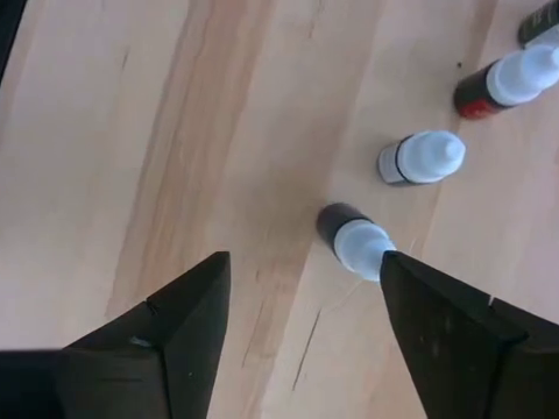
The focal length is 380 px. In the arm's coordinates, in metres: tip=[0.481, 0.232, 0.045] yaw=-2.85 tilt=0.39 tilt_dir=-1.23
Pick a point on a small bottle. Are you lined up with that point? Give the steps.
Small bottle: at (525, 73)
Going straight down, the gripper lands at: (308, 257)
Error right in the image ~ 0.068 m
Error up in the image ~ 0.062 m
Image right, in the arm's axes = (cos(yaw), sin(yaw)) = (cos(-2.85), sin(-2.85)) = (-0.958, -0.287)
Image up, in the arm's axes = (-sin(yaw), cos(yaw)) = (0.287, -0.958)
Move = error right * image right + error up * image up = 0.068 * (-0.958, -0.287) + 0.062 * (0.287, -0.958) = (-0.047, -0.079) m
Goal = tip + move = (0.481, 0.232) + (-0.047, -0.079) = (0.434, 0.153) m
Distance to move = sqrt((-0.047)**2 + (-0.079)**2) = 0.092 m
Lined up (within 0.02 m)? 0.092 >= 0.02, so no
